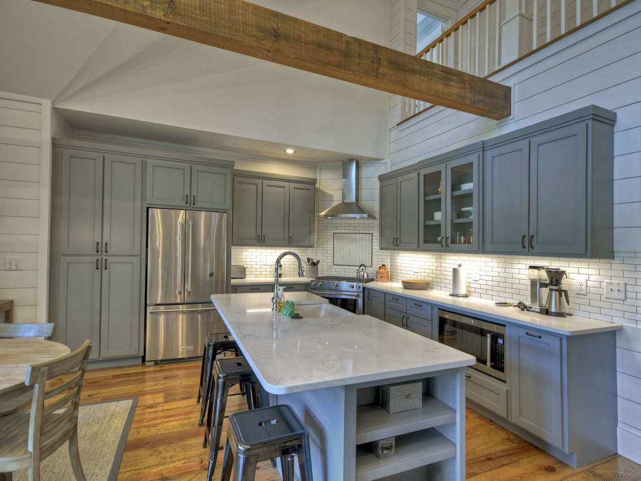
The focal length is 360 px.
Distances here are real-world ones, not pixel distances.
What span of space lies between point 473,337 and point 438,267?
1382 millimetres

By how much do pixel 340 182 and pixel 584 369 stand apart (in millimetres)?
4030

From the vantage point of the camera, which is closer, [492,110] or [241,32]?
[241,32]

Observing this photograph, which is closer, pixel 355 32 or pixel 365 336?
pixel 365 336

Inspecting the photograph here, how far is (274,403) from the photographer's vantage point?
7.81 feet

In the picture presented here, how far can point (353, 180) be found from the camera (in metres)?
5.38

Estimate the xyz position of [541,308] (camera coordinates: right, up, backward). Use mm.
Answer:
(1737, -536, -2748)

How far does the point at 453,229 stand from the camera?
3619 millimetres

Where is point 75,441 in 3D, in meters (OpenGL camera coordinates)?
(-1.31, -1.08, -1.98)

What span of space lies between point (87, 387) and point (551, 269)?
431cm

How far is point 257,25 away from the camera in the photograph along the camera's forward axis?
88.9 inches

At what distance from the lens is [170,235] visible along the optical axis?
426cm

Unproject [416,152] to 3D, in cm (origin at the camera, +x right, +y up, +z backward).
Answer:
(125, 115, -463)

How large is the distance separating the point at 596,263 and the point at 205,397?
305 centimetres

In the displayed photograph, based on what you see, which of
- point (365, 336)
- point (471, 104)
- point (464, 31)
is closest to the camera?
point (365, 336)

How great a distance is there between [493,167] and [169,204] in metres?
3.52

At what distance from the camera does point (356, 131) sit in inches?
202

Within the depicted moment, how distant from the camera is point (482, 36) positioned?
481cm

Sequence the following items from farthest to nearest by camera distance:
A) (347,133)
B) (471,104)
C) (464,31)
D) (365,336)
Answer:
1. (347,133)
2. (464,31)
3. (471,104)
4. (365,336)

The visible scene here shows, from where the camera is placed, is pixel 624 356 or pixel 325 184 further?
pixel 325 184

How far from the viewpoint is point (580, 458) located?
2284 millimetres

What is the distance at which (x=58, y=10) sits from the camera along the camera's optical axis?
3.14 metres

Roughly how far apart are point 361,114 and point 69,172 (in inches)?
144
